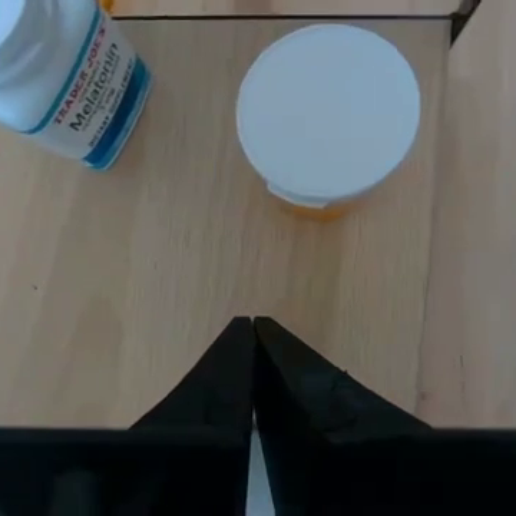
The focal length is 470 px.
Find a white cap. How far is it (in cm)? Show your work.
Pixel: (330, 91)
Edge pixels: (253, 166), (401, 56)
Size in the image = sqrt((401 - 253)^2 + (166 - 56)^2) = 184 px
True size: about 4.4 cm
Distance from the camera = focal length * true size / size in the image = 470 * 4.4 / 184 = 11.2 cm
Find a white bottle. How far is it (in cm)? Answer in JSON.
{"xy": [36, 59], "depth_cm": 12.5}
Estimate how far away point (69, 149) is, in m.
0.162
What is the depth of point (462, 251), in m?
0.304
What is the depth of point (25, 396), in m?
0.198
